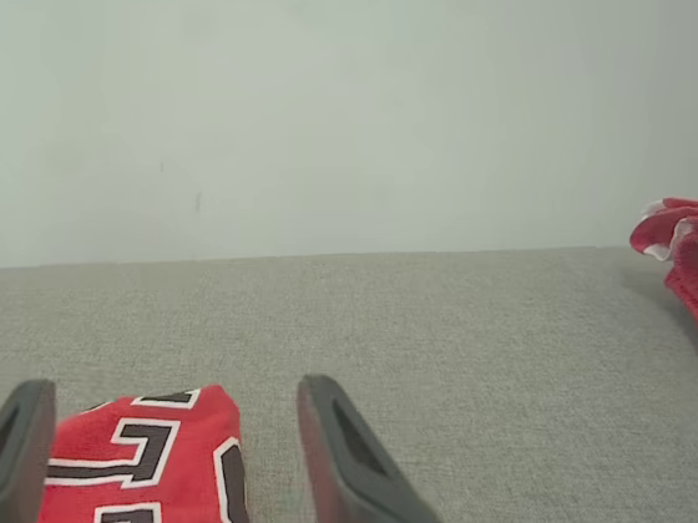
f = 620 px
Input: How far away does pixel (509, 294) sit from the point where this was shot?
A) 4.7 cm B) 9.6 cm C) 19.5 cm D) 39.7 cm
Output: D
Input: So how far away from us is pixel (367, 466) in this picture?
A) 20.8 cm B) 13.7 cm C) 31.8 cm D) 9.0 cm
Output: D
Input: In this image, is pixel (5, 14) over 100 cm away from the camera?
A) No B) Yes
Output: A
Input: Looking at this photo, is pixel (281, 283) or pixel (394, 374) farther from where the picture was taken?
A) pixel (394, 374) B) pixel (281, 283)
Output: B
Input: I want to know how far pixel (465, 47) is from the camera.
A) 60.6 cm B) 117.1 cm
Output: A
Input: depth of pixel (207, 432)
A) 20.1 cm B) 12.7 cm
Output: A
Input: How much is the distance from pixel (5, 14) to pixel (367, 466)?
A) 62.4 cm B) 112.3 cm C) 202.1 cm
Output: A
